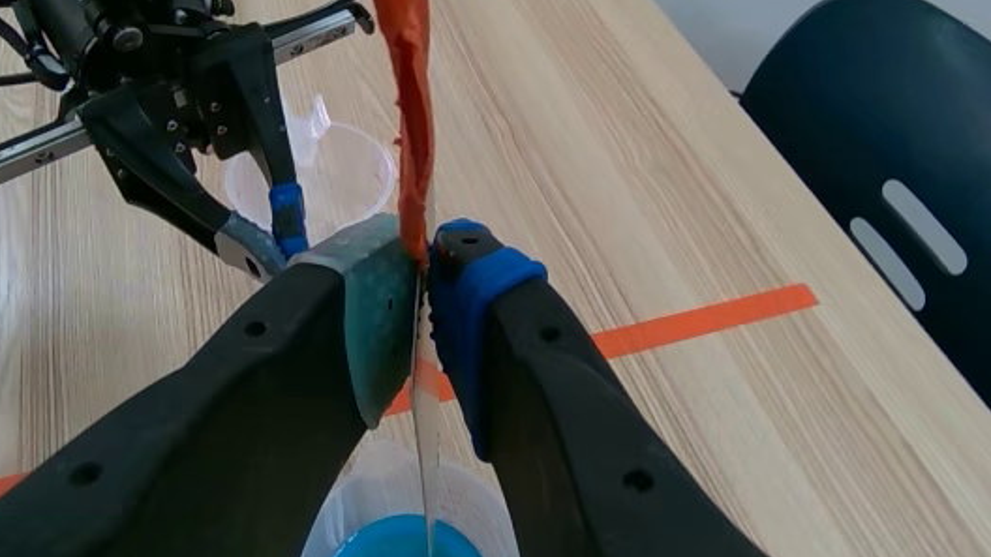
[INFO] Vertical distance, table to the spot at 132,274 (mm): 0
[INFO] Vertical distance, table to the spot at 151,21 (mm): 230
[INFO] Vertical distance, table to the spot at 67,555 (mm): 336
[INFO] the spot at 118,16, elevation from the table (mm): 234
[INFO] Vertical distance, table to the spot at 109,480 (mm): 332
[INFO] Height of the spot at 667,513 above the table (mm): 337
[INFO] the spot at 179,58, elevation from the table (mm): 220
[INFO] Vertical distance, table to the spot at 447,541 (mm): 31
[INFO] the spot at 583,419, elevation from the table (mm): 331
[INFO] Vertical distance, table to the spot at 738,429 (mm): 0
